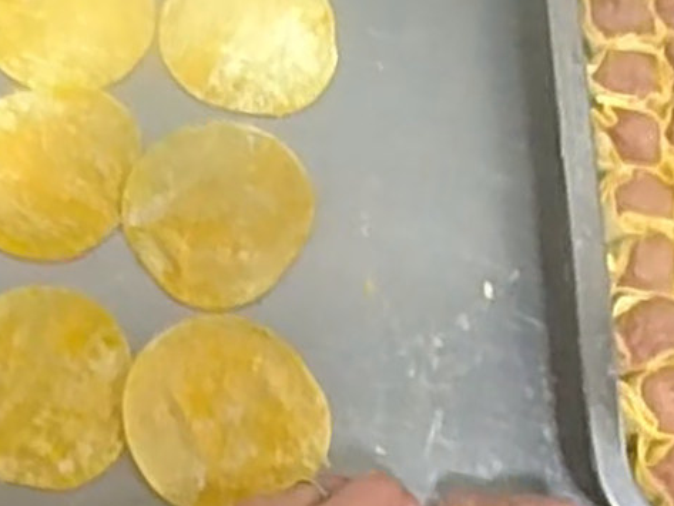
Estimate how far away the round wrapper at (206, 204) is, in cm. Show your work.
Endpoints: (120, 214), (314, 214)
Actual size ~ 8.6 cm
Size in the image = 314 - 120 = 194 px
Focal length ~ 1140 px
Distance from the camera = focal length * actual size / size in the image = 1140 * 8.6 / 194 = 50.5 cm
